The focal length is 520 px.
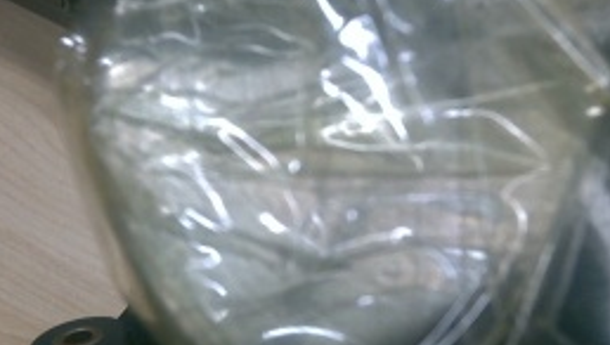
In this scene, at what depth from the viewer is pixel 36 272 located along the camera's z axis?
0.723ft

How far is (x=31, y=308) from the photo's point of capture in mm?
211

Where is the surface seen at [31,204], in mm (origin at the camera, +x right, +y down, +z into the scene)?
(-119, 14, 239)

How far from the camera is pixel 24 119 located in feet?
0.880

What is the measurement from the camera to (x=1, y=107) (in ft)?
0.896

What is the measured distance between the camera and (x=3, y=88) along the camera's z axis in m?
0.281

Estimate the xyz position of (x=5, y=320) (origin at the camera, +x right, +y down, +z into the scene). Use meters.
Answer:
(-0.114, 0.057, 0.209)

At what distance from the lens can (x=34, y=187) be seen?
0.244 meters

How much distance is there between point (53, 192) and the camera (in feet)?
0.796

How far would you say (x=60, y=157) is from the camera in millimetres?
254

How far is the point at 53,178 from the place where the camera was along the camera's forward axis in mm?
247

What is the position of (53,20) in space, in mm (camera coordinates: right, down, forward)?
(-136, -83, 302)
